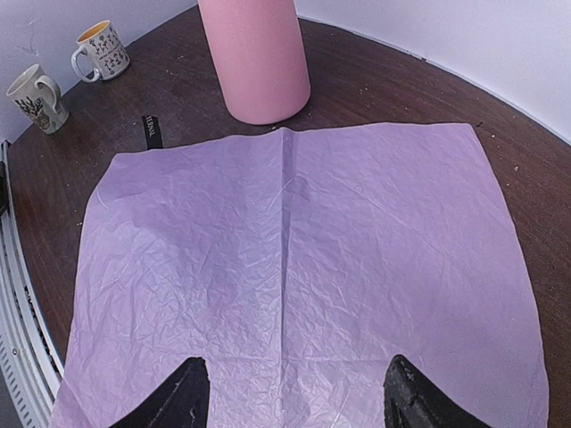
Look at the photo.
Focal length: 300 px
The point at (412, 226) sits 30.1 cm from the camera.
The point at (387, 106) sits 39.5 cm from the camera.
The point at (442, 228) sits 29.5 cm from the camera.
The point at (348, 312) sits 26.7 cm from the camera.
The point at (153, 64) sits 55.1 cm from the camera.
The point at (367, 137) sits 36.7 cm from the camera.
